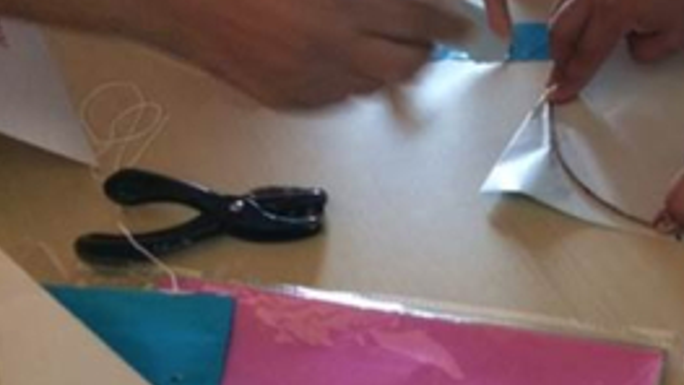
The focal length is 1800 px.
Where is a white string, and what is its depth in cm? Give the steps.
Position in the image: (120, 126)
Endpoints: (110, 172), (128, 81)
Span in pixels = √((128 - 110)² + (172 - 81)²) = 93 px
Actual span ≈ 5.1 cm
Depth = focal length × actual span / span in pixels = 1800 × 5.1 / 93 = 98.7 cm
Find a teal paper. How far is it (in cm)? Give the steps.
Position in the image: (162, 339)
Endpoints: (50, 287), (222, 378)
Span in pixels = √((222 - 50)² + (378 - 287)²) = 195 px
Actual span ≈ 9.2 cm
Depth = focal length × actual span / span in pixels = 1800 × 9.2 / 195 = 84.9 cm
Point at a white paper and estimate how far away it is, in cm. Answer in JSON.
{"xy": [661, 131], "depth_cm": 100.2}
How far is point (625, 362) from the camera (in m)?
0.852
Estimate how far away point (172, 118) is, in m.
0.991
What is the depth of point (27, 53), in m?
0.990
